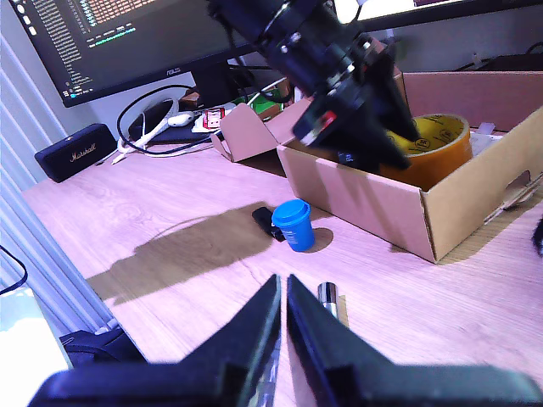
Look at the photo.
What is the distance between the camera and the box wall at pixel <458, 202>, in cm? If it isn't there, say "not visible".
28.5 centimeters
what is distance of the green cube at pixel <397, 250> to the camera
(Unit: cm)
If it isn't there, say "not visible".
not visible
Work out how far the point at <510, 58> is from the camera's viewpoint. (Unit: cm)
56.1 centimeters
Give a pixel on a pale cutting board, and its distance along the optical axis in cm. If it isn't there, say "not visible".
not visible
